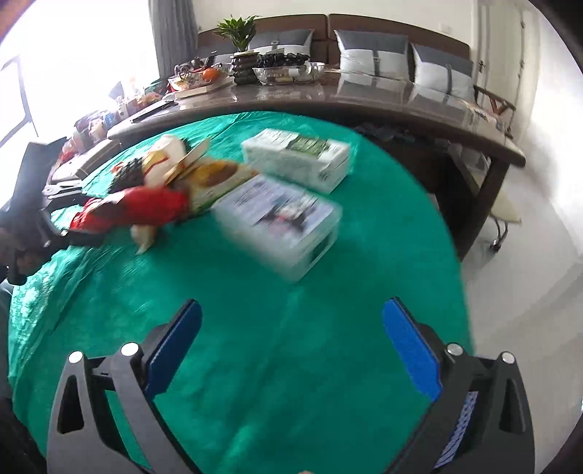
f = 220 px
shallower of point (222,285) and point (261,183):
point (222,285)
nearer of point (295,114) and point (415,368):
point (415,368)
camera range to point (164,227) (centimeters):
20.8
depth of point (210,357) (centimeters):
12.4
